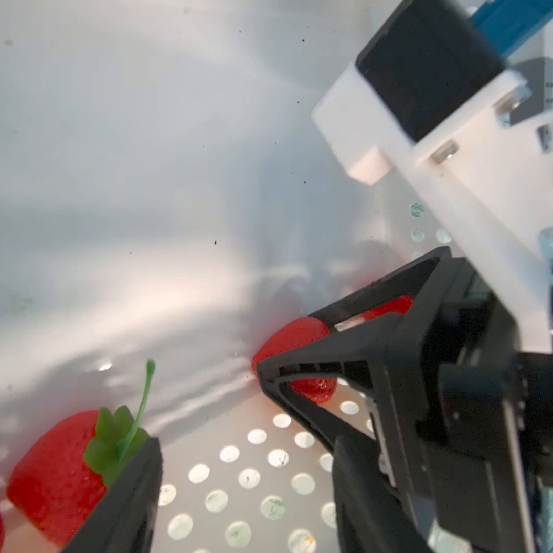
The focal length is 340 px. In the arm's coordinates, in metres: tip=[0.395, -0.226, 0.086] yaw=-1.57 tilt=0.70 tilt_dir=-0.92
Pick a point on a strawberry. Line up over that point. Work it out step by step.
Strawberry: pixel (62, 478)
Spot straight below the gripper: (151, 377)
Gap right in the picture: about -0.039 m
Gap up in the picture: about -0.016 m
Picture right, in the arm's axes = (cos(yaw), sin(yaw)) = (cos(-1.57), sin(-1.57)) = (0.001, -1.000)
Picture up, in the arm's axes = (-sin(yaw), cos(yaw)) = (1.000, 0.001)
Move = gap right * picture right + gap up * picture up = -0.039 * (0.001, -1.000) + (-0.016) * (1.000, 0.001) = (-0.016, 0.039) m
Goal = tip + move = (0.395, -0.226) + (-0.016, 0.039) = (0.379, -0.187) m
Distance to move = sqrt((-0.016)^2 + 0.039^2) = 0.042 m
Lined up to begin with (within 0.02 m)? 0.042 >= 0.02, so no
